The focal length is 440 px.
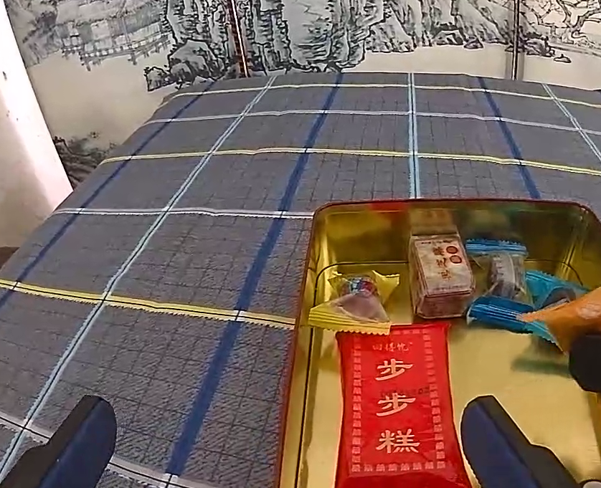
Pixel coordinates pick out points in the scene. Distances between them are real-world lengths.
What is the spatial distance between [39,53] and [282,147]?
0.701 metres

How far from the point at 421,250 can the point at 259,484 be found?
0.518 feet

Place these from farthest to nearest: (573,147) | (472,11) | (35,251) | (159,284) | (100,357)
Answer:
(472,11), (573,147), (35,251), (159,284), (100,357)

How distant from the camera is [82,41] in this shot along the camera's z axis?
749 millimetres

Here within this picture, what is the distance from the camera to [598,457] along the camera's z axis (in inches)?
6.30

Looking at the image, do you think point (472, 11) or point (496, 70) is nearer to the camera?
point (472, 11)

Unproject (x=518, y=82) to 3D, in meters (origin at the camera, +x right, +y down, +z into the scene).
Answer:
(0.329, -0.250, 0.580)

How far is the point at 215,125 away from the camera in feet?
1.738

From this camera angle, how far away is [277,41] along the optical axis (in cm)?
73.4

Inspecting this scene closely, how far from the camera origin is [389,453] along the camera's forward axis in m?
0.169

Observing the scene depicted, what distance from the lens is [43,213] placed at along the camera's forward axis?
979 mm

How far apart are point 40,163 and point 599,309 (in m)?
1.136

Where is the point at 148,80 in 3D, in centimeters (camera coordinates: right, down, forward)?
(-29.7, -32.9, 80.0)

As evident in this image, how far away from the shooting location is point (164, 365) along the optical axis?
0.240 meters

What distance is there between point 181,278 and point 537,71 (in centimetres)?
72.9

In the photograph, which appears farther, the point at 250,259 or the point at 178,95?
the point at 178,95

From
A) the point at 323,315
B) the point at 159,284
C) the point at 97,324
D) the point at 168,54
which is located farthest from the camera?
the point at 168,54

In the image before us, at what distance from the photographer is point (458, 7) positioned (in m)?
0.649

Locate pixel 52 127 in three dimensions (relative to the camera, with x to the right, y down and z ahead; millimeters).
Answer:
(-568, -280, 882)

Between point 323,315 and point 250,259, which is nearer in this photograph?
point 323,315

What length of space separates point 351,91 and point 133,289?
0.413m

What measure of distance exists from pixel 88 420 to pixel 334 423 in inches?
5.26

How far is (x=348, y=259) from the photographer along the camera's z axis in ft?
0.910
